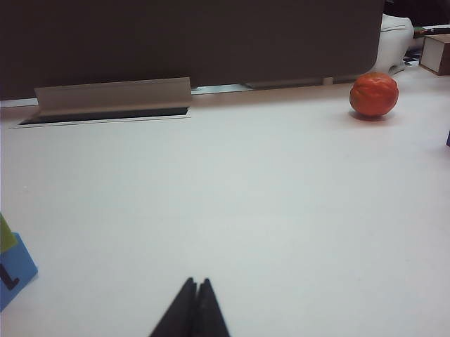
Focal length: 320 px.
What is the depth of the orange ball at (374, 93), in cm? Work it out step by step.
True span ≈ 7.3 cm
Endpoints: (374, 72), (374, 116)
Span in the image = 116 - 72 = 44 px
Distance = focal length * true span / span in the image = 320 * 7.3 / 44 = 53.1 cm
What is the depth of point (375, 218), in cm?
34.3
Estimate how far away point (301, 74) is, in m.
0.738
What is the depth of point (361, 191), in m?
0.386
